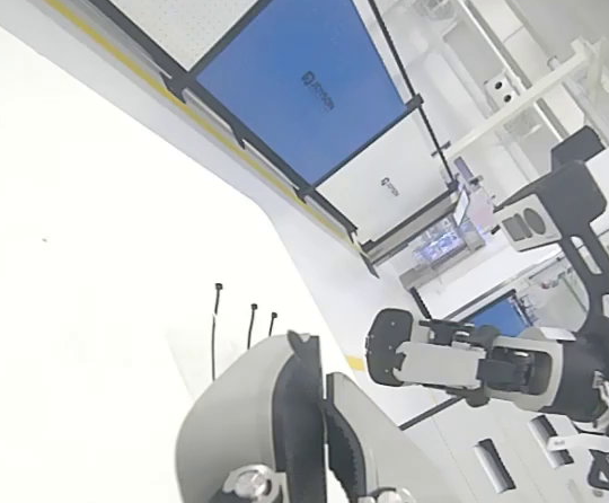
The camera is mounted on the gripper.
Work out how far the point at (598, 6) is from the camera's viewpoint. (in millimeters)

~4082 millimeters

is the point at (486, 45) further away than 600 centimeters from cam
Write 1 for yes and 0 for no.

0

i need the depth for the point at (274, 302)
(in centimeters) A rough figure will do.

~58 centimeters

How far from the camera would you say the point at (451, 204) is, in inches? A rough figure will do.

~151 inches

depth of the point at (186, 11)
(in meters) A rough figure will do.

~1.91 meters

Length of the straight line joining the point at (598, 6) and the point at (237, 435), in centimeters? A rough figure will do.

~488 centimeters

